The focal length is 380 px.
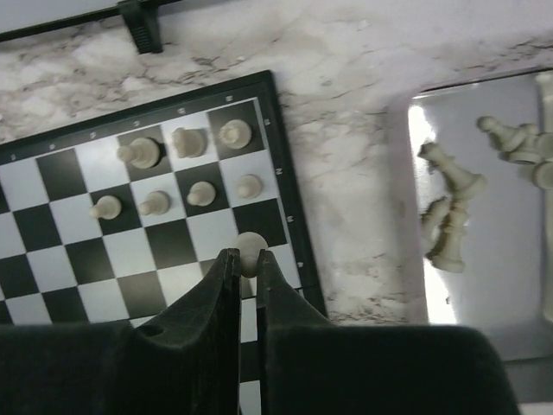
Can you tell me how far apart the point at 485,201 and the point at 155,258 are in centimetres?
22.4

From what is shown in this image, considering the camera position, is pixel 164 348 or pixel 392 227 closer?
pixel 164 348

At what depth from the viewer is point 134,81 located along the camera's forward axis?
9.96 inches

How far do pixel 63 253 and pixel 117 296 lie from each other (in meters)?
0.05

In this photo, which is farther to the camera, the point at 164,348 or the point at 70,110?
the point at 70,110

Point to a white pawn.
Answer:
(248, 247)

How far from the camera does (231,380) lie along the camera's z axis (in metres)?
0.09

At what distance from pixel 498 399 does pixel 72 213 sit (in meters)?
0.28

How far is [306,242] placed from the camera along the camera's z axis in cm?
24.9

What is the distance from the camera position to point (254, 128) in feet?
0.78

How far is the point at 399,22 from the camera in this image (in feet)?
0.77

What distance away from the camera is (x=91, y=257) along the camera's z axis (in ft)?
0.86

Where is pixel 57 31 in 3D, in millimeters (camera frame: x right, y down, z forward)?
(-151, -121, 251)

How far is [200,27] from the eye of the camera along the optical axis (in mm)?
243

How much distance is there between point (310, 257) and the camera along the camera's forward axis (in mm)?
251

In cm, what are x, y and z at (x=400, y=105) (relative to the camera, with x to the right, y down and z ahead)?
(7.9, -6.6, 24.3)

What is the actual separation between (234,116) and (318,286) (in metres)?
0.12

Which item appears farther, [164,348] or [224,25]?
[224,25]
